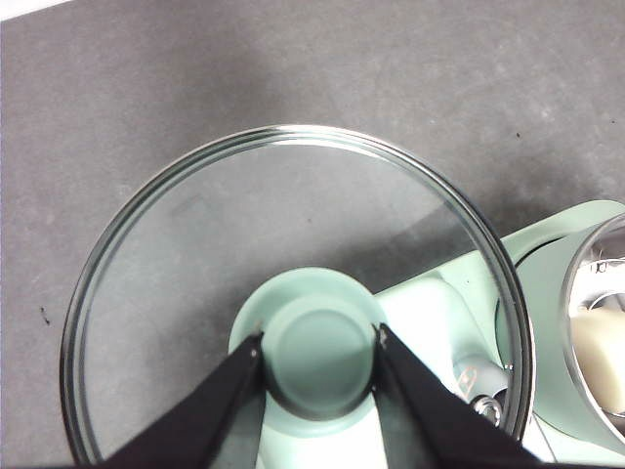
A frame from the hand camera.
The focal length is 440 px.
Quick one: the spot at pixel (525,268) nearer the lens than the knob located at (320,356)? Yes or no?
No.
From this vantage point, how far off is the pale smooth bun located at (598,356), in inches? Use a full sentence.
Relative to the camera, the pale smooth bun located at (598,356) sits at a depth of 11.7 inches.
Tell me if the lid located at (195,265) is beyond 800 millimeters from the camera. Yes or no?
No.
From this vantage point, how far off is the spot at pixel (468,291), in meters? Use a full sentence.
The camera sees the spot at pixel (468,291) at a depth of 0.340 meters.
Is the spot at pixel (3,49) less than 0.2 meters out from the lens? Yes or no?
No.
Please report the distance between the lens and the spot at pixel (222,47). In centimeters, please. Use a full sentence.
From where the picture was taken, the spot at pixel (222,47) is about 43.4 centimeters away.
